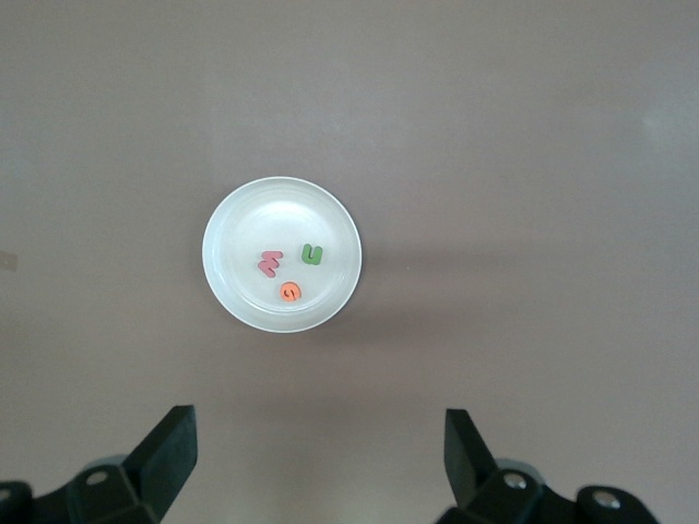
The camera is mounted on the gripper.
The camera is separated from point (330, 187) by 0.537 meters.
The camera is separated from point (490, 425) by 0.595 meters.
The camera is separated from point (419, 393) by 0.584 meters.
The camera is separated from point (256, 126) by 0.522 meters.
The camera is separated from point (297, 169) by 0.532 meters.
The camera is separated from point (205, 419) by 0.591 meters.
